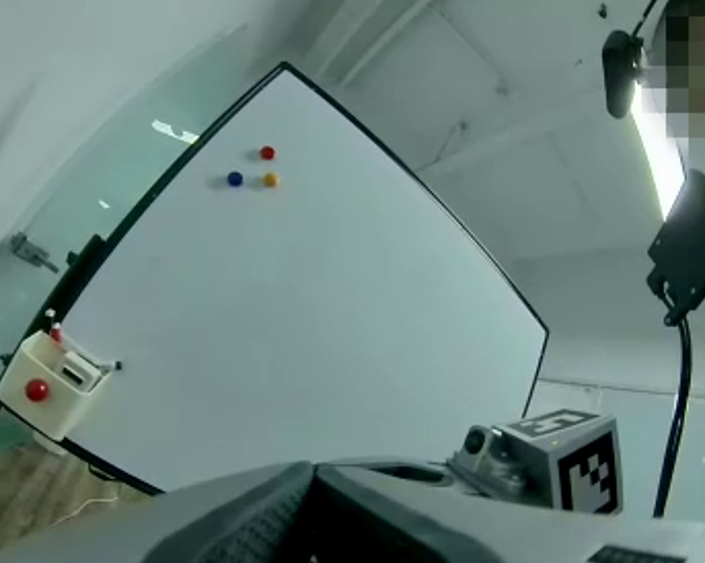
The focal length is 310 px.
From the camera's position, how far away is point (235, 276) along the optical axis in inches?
20.34

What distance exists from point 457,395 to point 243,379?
540 mm

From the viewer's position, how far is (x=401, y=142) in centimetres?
298.0

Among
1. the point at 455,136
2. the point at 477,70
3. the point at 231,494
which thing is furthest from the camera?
the point at 455,136

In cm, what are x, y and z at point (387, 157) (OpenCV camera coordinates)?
(8.9, -30.5, 74.7)

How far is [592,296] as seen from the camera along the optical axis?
293.5cm

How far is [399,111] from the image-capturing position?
2.71 m

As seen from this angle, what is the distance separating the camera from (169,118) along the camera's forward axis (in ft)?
3.96

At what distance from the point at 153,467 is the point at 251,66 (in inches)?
101.14

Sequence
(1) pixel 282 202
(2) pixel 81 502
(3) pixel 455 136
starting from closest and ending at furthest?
(1) pixel 282 202
(2) pixel 81 502
(3) pixel 455 136

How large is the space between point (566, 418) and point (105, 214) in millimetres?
1565

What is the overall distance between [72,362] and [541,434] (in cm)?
48.7

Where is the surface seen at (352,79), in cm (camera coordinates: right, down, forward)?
(3.9, -180.1, 254.0)

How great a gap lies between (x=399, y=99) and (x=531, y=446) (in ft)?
9.86

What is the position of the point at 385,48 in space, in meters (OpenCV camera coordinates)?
(0.309, -1.882, 2.235)

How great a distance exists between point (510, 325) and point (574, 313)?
2845 millimetres

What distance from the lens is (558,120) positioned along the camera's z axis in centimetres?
204.6

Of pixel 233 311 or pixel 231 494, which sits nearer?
pixel 231 494

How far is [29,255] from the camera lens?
2.355 ft

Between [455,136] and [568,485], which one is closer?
[568,485]

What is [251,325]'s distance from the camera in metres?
0.52

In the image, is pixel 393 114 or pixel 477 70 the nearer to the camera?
pixel 477 70

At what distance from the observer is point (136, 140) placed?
3.514ft
